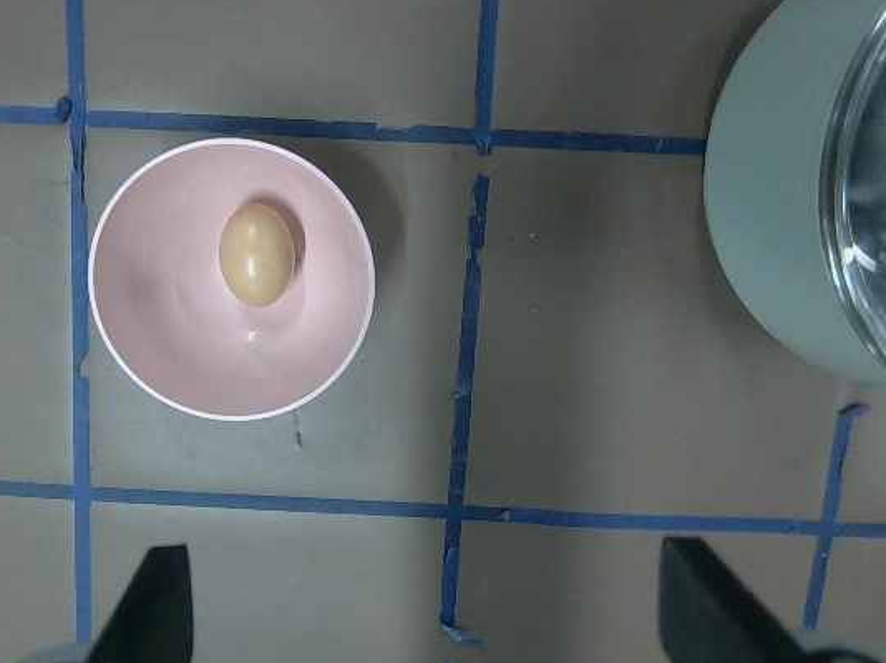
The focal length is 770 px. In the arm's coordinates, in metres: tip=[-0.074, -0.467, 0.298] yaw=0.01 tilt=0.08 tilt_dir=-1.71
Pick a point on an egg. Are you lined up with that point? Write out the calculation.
Egg: pixel (258, 252)
Where the gripper would land: (386, 285)
Error right in the image ≈ -0.072 m
Error up in the image ≈ 0.026 m
Image right, in the arm's axes = (cos(yaw), sin(yaw)) = (cos(0.01), sin(0.01)) = (1.000, 0.010)
Image up, in the arm's axes = (-sin(yaw), cos(yaw)) = (-0.010, 1.000)
Move = error right × image right + error up × image up = -0.072 × (1.000, 0.010) + 0.026 × (-0.010, 1.000) = (-0.072, 0.025) m
Target = tip + move = (-0.074, -0.467) + (-0.072, 0.025) = (-0.146, -0.442) m
Length of the move = √((-0.072)² + 0.025²) = 0.076 m
Lined up (within 0.02 m)? 0.076 ≥ 0.02, so no
